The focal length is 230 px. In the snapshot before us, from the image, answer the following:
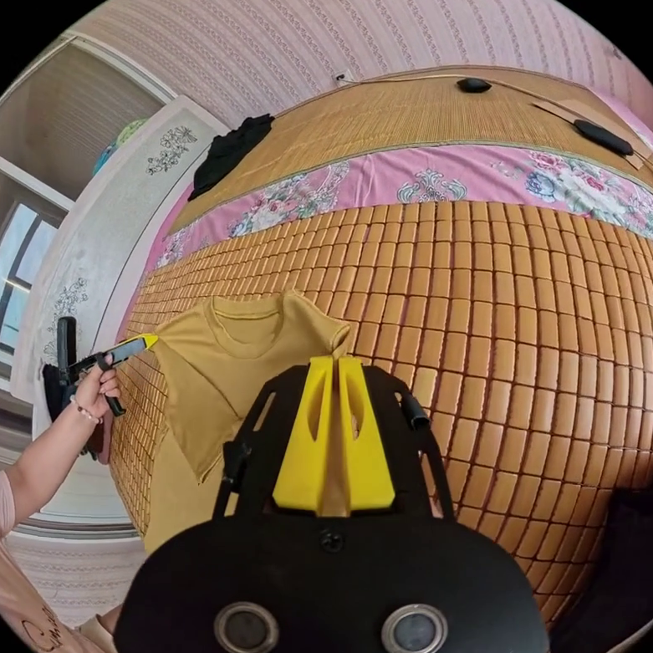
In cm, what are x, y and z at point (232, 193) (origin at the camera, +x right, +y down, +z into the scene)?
(-29.8, -43.3, 66.3)

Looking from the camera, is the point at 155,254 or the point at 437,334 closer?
the point at 437,334

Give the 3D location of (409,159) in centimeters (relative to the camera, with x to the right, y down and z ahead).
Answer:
(13.9, -29.5, 34.0)

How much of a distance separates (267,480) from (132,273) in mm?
1274

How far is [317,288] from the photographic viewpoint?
308 mm

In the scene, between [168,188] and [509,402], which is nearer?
[509,402]

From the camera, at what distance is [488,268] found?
21.1 centimetres

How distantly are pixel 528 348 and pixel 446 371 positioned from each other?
0.271 ft

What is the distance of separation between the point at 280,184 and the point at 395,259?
0.41 meters

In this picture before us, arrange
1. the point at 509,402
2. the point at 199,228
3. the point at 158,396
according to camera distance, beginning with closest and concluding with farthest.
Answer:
the point at 509,402 → the point at 158,396 → the point at 199,228

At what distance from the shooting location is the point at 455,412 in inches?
6.97

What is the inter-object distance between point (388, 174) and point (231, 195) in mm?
544

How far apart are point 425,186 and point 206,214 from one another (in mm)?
716

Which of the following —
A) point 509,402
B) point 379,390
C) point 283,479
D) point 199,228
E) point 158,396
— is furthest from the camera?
point 199,228

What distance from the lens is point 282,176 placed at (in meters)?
0.53

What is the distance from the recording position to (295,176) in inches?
19.46

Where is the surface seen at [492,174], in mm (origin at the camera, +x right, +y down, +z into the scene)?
(235, -231, 253)

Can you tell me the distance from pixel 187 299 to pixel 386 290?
0.47 m

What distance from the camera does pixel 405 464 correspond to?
0.198 feet

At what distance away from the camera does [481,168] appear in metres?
0.27

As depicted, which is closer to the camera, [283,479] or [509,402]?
[283,479]

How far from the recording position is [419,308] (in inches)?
9.15

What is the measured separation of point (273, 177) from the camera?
554 mm
